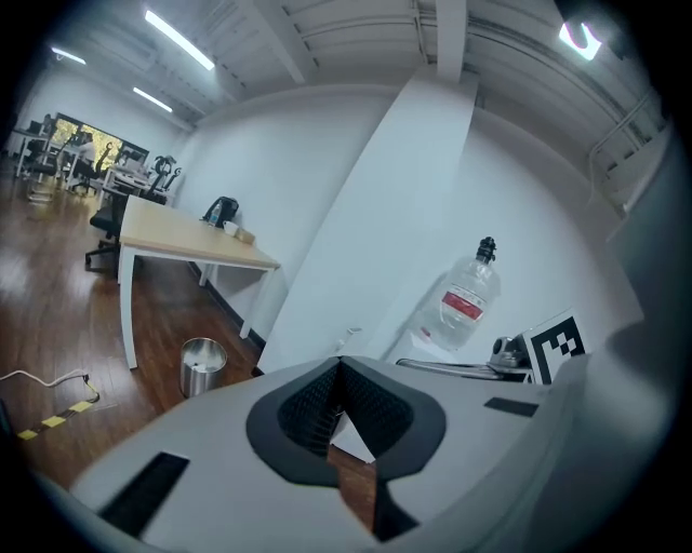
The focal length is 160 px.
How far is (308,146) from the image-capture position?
128.8 cm

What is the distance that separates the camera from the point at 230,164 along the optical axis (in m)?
1.68

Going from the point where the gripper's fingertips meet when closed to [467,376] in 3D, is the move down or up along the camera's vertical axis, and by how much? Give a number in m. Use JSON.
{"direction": "down", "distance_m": 0.038}

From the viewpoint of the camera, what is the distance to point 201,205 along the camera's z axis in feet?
5.95

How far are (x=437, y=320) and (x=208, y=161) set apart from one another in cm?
369.6

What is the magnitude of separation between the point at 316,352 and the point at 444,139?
1.44 metres

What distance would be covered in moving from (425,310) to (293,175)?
4.825ft

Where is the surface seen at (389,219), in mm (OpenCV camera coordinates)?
(229, -262, 782)

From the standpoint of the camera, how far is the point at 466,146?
2.914 ft

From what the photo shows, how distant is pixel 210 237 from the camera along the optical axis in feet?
3.02

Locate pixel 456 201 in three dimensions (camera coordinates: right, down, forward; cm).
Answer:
(75.0, -47.0, 91.1)

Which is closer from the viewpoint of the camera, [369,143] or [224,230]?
[369,143]

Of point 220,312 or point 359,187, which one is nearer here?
point 359,187

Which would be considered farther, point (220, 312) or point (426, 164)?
point (220, 312)

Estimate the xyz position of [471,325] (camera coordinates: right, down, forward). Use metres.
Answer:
(0.599, 0.253, 0.631)

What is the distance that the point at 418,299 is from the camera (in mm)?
945

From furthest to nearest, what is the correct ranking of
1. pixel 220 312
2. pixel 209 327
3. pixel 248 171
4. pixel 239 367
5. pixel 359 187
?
pixel 248 171
pixel 220 312
pixel 209 327
pixel 239 367
pixel 359 187

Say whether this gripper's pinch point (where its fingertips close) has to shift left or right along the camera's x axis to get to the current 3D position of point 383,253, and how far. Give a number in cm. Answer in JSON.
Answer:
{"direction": "right", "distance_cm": 18.4}

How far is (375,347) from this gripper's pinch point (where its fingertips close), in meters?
1.01

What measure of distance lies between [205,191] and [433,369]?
9.783 feet

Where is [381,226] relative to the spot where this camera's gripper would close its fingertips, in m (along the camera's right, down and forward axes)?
(0.178, -0.283, 0.683)

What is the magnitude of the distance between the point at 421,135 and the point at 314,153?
3.006 feet

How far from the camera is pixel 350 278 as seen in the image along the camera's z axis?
821 mm

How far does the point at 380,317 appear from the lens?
2.503 feet

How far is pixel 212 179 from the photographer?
1.80 m

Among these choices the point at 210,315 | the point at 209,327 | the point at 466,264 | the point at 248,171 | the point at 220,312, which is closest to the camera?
the point at 466,264

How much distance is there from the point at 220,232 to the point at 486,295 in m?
1.84
